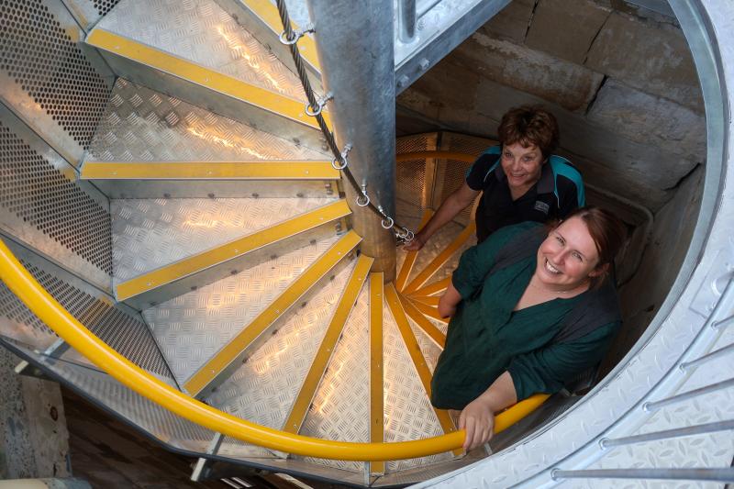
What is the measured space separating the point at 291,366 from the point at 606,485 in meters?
2.17

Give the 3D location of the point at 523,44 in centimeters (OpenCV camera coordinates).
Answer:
(98, -125, 346)

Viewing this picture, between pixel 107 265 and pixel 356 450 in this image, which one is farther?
pixel 107 265

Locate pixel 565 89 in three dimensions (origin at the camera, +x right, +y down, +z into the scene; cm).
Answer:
(129, -101, 360)

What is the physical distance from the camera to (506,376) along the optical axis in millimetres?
2490

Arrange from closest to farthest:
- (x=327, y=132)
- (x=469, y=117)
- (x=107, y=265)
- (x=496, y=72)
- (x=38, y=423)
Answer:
(x=327, y=132) < (x=38, y=423) < (x=107, y=265) < (x=496, y=72) < (x=469, y=117)

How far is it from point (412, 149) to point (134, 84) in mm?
2571

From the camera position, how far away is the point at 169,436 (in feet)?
8.27

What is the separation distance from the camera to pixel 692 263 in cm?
193

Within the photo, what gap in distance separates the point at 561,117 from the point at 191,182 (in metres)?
2.53

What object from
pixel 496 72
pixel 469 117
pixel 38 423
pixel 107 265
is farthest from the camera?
pixel 469 117

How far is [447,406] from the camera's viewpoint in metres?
3.15

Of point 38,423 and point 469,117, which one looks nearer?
point 38,423

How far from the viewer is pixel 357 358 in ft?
11.9

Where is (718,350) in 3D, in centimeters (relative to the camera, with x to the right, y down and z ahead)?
(99, 30, 155)

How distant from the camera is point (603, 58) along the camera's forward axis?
326 centimetres

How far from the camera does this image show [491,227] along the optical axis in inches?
134

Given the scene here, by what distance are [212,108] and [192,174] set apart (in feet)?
1.45

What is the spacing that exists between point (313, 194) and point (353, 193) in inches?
22.7

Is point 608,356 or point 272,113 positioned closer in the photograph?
point 272,113

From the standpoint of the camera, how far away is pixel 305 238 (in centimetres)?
342

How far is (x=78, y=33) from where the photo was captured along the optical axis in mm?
2939

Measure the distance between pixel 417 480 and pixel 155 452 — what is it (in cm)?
174
